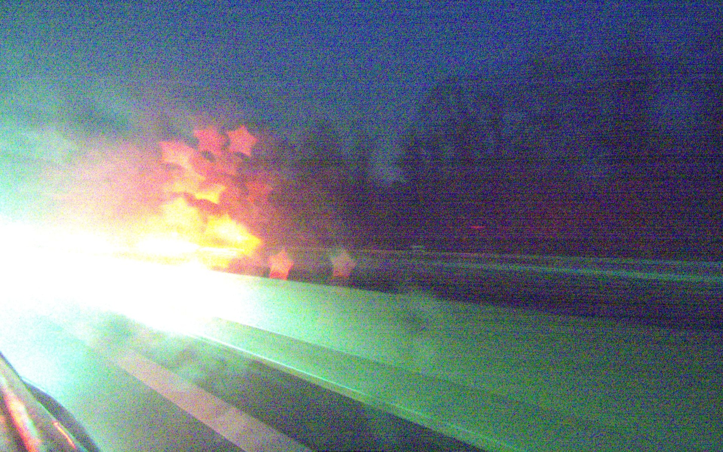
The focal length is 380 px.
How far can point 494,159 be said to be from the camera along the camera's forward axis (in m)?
64.2

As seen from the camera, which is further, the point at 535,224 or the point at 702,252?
the point at 535,224

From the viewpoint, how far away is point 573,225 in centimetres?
3515

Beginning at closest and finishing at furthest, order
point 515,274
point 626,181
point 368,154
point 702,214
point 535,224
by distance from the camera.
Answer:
1. point 515,274
2. point 702,214
3. point 535,224
4. point 626,181
5. point 368,154

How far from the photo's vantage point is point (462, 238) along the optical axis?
40146 mm

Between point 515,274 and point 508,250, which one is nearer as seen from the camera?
point 515,274

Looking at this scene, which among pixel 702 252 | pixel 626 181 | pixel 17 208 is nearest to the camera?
pixel 17 208

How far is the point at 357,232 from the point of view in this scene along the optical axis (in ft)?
161

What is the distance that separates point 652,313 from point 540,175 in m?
40.9

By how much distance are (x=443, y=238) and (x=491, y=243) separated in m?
5.57

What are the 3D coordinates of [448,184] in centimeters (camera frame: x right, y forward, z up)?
(1004, 4089, 424)

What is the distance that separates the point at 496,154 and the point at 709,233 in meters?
37.0

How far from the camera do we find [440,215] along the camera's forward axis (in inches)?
1592

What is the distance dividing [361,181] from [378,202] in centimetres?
2299

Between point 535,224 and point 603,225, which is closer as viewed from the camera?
point 603,225

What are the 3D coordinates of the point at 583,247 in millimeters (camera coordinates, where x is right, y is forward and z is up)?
(19648, 32417, -1898)

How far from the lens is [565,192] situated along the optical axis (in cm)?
4869

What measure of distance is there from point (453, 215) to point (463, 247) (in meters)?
4.21

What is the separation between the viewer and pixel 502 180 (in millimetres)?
64327

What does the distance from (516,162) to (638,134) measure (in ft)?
34.0

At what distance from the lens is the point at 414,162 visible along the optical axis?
203ft

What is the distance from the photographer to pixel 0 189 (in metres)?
3.71

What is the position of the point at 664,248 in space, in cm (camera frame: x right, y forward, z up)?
(2392, 2912, -177)
